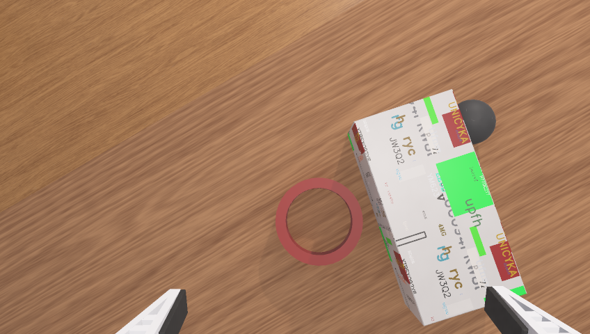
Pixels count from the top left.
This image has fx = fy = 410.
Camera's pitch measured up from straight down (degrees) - 5°
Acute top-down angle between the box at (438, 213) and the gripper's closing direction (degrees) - 73°
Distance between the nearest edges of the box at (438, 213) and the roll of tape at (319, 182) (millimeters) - 15 millimetres
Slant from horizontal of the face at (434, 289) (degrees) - 0°
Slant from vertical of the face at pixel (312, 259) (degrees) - 90°
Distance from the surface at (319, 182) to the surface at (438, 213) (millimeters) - 135 millimetres
